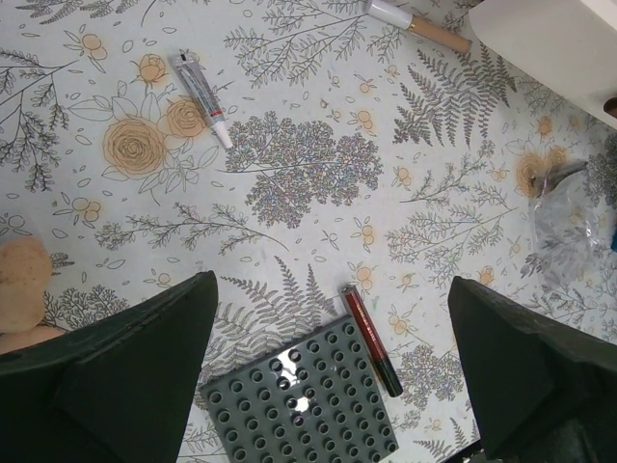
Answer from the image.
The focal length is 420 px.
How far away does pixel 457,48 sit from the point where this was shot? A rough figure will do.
373 mm
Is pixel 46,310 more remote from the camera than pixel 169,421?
yes
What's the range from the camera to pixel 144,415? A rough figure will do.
98 mm
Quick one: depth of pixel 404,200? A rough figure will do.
362 mm
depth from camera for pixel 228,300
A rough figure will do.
314 mm
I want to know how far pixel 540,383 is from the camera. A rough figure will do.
80 mm
